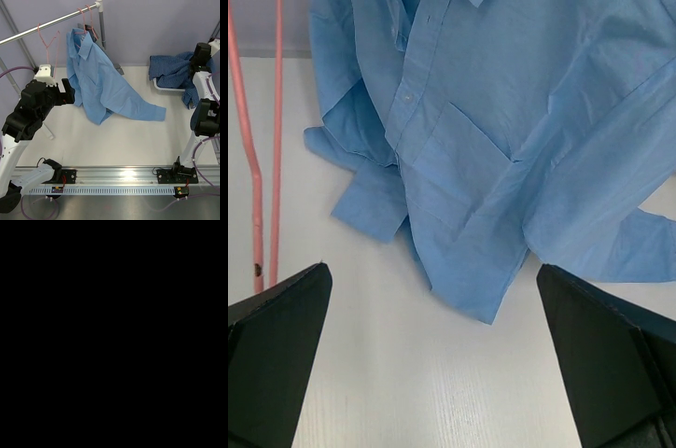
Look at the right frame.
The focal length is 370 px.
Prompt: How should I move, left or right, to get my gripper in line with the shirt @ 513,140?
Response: Right

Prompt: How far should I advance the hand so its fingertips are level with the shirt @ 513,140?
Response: 0.204 m

